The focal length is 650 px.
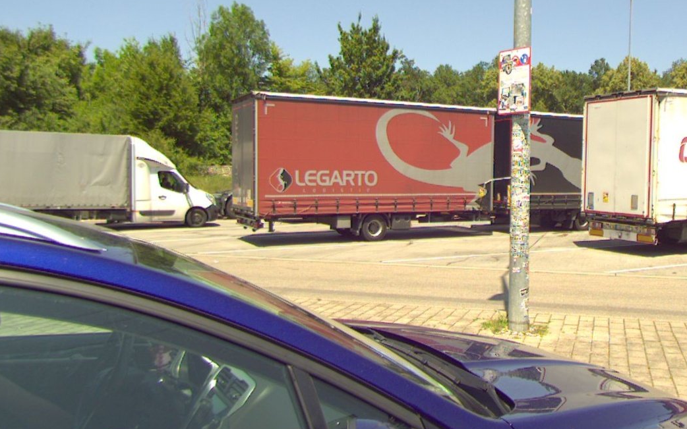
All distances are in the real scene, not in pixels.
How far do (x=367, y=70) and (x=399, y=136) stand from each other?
25.2 meters

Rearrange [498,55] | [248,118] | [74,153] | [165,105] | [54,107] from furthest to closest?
1. [54,107]
2. [165,105]
3. [74,153]
4. [248,118]
5. [498,55]

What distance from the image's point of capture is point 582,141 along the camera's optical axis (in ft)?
55.5

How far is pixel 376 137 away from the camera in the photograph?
19.1m

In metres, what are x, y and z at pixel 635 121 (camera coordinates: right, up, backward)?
(7.21, 2.20, -15.19)

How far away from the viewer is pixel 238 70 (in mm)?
41871

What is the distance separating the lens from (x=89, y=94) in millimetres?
45868

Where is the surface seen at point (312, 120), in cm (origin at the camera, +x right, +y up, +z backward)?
(-80, 250, -1830)

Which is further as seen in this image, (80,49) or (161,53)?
(80,49)

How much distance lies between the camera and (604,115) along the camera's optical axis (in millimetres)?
16190

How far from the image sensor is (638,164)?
49.9ft

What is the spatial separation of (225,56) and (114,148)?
1994 cm

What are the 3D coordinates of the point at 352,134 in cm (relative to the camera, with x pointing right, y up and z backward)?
(29, 223, -1884)

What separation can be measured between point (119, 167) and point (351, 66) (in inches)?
929

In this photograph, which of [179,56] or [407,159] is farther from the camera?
[179,56]

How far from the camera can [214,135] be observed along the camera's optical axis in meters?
41.9

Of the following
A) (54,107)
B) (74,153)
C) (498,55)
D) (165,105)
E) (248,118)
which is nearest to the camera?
(498,55)

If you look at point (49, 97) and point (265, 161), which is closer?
point (265, 161)

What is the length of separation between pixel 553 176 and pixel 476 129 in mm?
3374

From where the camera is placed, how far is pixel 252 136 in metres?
17.8

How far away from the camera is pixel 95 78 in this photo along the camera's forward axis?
4664cm

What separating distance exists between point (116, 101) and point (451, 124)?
26.6 metres

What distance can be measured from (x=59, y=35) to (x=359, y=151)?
1640 inches
